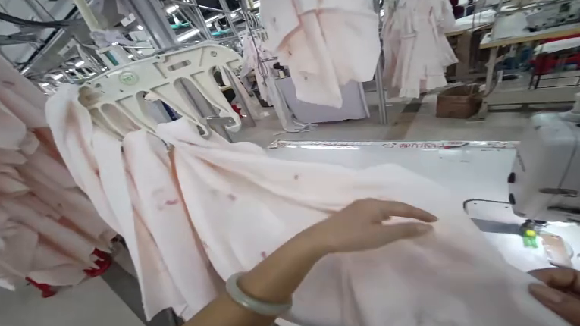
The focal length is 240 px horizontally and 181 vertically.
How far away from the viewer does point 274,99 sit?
8.981 ft

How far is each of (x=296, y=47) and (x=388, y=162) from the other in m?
0.468

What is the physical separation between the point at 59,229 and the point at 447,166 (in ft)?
3.288

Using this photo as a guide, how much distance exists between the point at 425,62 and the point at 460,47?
138.4 cm

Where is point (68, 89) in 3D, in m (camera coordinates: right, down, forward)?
(-0.270, -0.118, 0.263)

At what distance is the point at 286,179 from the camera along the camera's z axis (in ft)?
1.424

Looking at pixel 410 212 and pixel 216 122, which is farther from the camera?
pixel 216 122

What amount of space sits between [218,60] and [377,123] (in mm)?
2682

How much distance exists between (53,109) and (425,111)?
2.903 meters

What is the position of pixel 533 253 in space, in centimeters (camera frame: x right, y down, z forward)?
(29.7, 14.5, 31.8)

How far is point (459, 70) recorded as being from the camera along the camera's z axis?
3207 mm

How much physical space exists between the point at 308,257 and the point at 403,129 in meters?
2.480

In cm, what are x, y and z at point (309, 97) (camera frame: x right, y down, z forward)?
(5.8, -26.8, 71.8)

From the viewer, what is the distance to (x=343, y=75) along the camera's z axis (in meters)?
0.612

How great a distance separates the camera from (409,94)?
2206 mm

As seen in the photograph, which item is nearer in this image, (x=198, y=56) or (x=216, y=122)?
(x=198, y=56)

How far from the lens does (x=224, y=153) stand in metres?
0.351

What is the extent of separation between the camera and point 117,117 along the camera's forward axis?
0.310 m

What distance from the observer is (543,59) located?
2430mm

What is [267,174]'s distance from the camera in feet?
1.346
